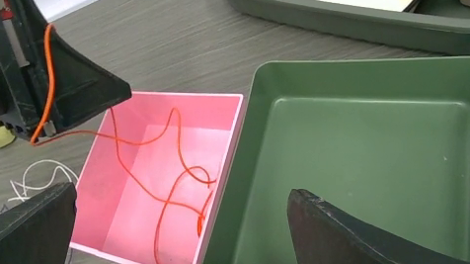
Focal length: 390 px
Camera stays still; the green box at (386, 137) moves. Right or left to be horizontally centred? Left.
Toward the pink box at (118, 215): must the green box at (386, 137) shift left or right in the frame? Left.
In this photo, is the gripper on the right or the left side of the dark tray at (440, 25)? Left.
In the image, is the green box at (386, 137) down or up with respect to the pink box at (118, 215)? Up.
